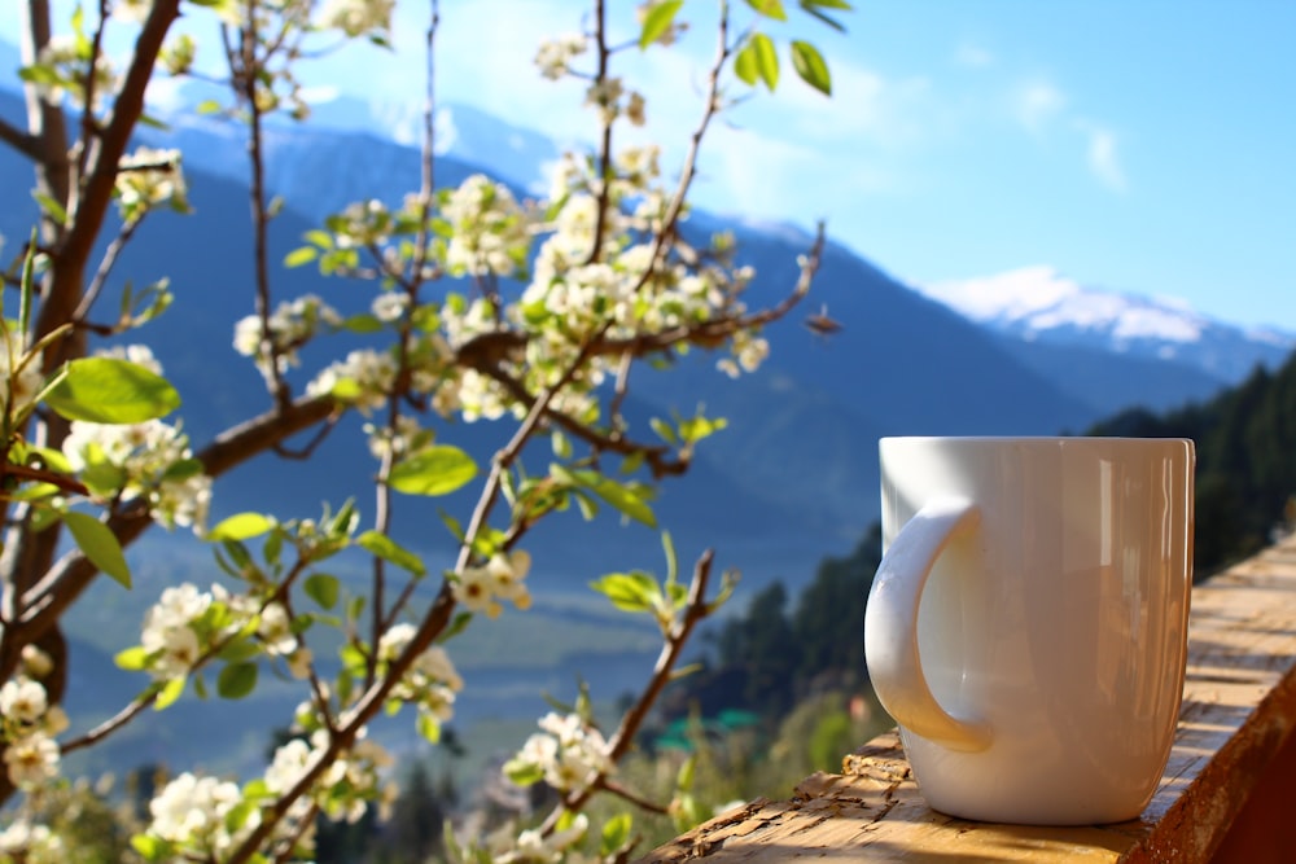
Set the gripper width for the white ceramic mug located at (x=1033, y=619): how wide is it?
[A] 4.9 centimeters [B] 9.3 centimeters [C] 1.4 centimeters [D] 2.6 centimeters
B
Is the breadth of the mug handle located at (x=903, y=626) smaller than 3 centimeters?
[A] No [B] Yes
B
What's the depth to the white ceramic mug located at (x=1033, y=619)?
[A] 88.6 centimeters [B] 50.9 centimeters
B
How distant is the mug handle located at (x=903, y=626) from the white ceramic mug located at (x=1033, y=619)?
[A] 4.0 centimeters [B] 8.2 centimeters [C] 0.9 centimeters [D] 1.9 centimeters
A
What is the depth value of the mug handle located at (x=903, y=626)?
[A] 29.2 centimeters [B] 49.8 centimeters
B
